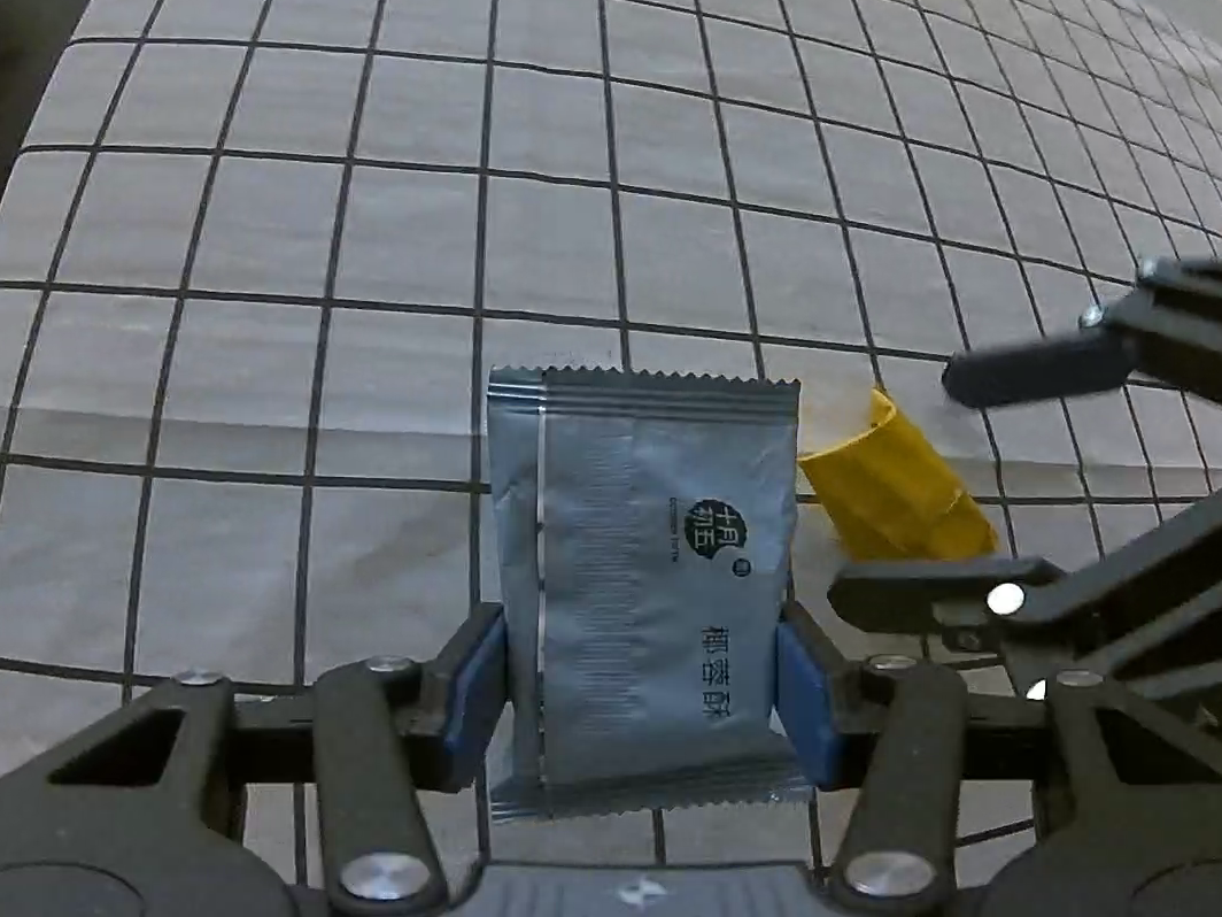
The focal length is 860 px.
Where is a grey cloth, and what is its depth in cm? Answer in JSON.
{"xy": [533, 114], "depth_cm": 25.4}
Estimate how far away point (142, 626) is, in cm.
16.1
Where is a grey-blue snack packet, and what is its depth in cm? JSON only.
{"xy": [650, 557], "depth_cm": 14.5}
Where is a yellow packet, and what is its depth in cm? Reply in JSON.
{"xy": [915, 514], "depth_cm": 20.5}
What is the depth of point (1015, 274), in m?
0.290
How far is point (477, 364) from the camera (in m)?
0.212
